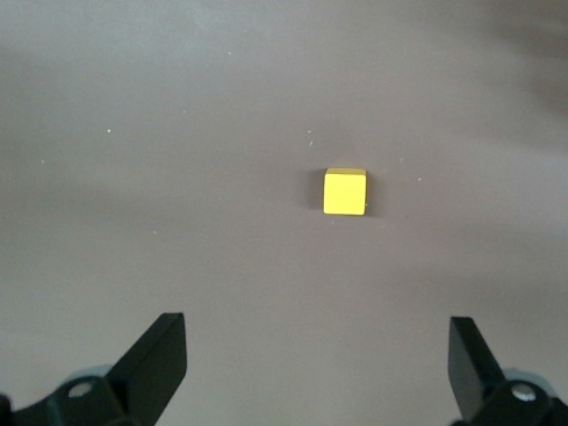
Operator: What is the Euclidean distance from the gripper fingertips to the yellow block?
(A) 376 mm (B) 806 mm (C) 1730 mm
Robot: A
